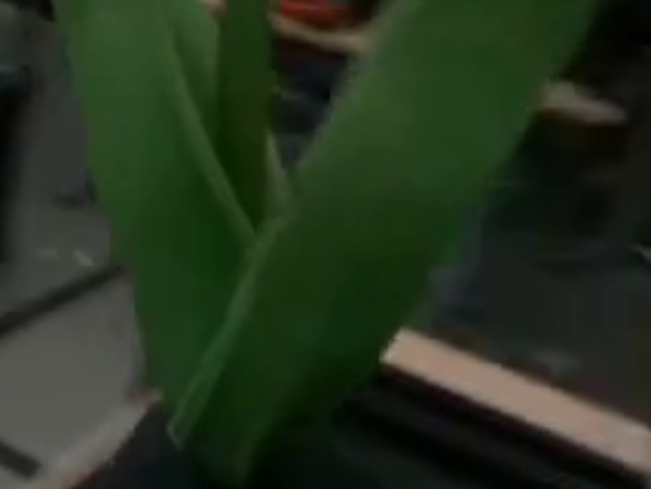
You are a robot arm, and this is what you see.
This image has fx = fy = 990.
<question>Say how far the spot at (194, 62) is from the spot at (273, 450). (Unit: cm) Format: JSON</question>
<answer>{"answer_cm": 3.7}</answer>
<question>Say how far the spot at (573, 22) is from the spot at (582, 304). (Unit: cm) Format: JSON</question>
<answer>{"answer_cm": 337.4}</answer>
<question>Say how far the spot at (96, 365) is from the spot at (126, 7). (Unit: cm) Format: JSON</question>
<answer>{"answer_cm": 236.8}</answer>
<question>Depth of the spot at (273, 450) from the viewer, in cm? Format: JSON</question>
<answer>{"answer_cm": 8.9}</answer>
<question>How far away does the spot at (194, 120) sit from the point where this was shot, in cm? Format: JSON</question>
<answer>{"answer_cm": 9.2}</answer>
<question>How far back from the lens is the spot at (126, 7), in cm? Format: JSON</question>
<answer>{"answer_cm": 9.3}</answer>
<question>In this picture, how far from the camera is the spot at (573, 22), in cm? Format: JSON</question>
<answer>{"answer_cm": 8.6}</answer>
